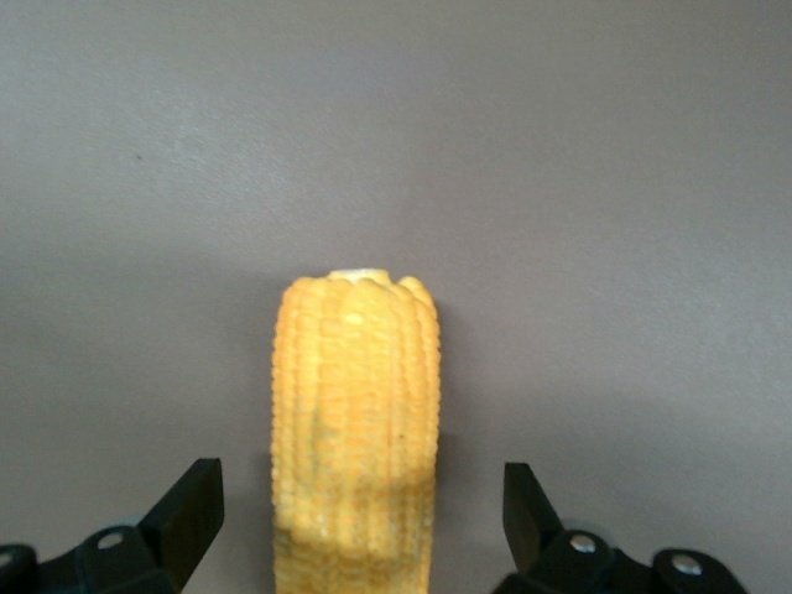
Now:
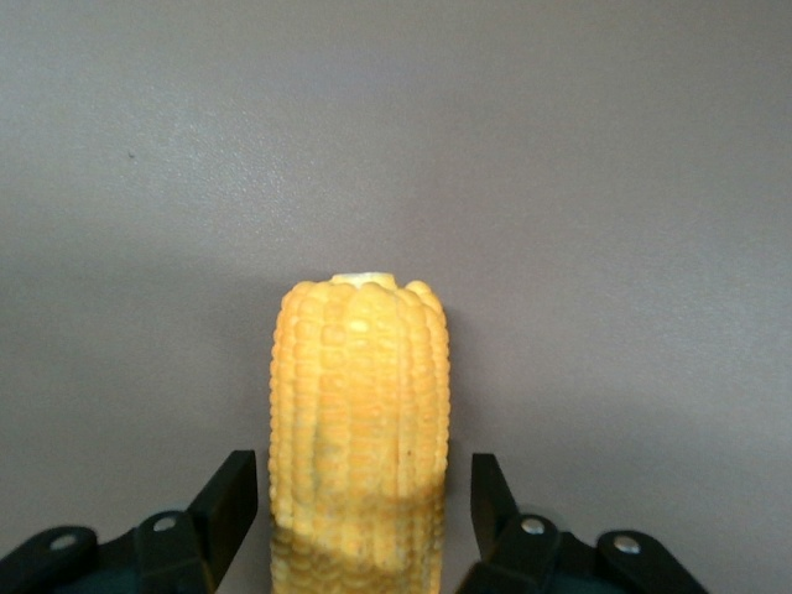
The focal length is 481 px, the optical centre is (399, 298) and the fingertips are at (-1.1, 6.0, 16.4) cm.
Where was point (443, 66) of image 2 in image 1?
[435, 70]
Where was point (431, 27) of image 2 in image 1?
[423, 33]
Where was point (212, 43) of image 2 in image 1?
[215, 49]
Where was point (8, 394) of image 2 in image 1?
[23, 383]
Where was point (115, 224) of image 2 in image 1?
[124, 222]
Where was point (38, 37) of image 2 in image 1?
[50, 43]
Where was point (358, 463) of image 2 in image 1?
[354, 445]
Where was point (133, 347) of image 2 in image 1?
[142, 338]
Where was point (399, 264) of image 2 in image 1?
[393, 260]
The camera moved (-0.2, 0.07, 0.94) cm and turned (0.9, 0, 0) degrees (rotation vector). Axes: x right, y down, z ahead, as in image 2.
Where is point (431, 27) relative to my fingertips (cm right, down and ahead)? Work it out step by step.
Match in image 1: (423, 33)
Lens distortion: small
Corrected for the turn = (423, 33) rotated by (-0.9, 0, 0) degrees = (423, 43)
Shift in y = 43 − 27 = 16 px
Pixels from centre = 43 − 298 = -255 px
Depth = (focal length × move down − pixels from centre × move ahead) ÷ shift = (481 × 0.07 − (-255) × 0.94) ÷ 16 = (33.67 − (-239.7)) ÷ 16 = 273.37 ÷ 16 = 17.1 cm
Right of the camera = (x − centre x) × depth ÷ focal length = (431 − 399) × 17.1 ÷ 481 = 1.1 cm
Down from the camera = (y − centre y) × depth ÷ focal length = (27 − 298) × 17.1 ÷ 481 = -9.6 cm
From the fingertips = (right, down, depth) − fingertips = (1.1, -9.6, 17.1) − (-1.1, 6.0, 16.4) = (2.2, -15.6, 0.7) cm
Between the fingers? no
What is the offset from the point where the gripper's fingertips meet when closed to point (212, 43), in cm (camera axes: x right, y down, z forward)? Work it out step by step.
Match in image 1: (215, 49)
Lens distortion: small
Corrected for the turn = (215, 49) rotated by (-0.9, 0, 0) degrees = (216, 59)
Shift in y = 59 − 43 = 16 px
Pixels from centre = 59 − 298 = -239 px
Depth = (focal length × move down − pixels from centre × move ahead) ÷ shift = (481 × 0.07 − (-239) × 0.94) ÷ 16 = (33.67 − (-224.66)) ÷ 16 = 258.33 ÷ 16 = 16.1 cm
Right of the camera ≈ -6.4 cm
Down from the camera ≈ -8.6 cm
From the fingertips = (right, down, depth) − fingertips = (-6.4, -8.6, 16.1) − (-1.1, 6.0, 16.4) = (-5.3, -14.6, -0.3) cm
Between the fingers? no
